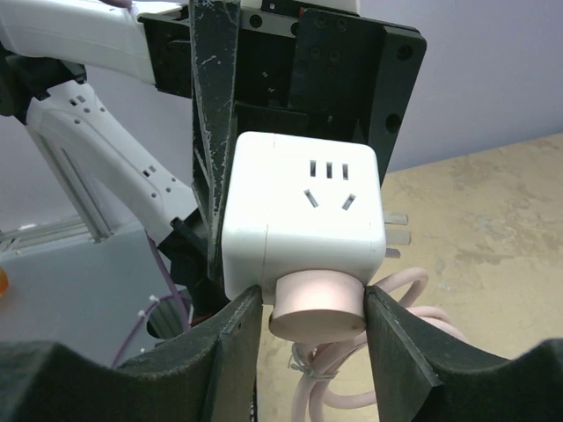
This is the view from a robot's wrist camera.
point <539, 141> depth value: 715 mm
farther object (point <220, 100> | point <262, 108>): point <262, 108>
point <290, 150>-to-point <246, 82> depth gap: 52 mm
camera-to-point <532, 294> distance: 426 mm
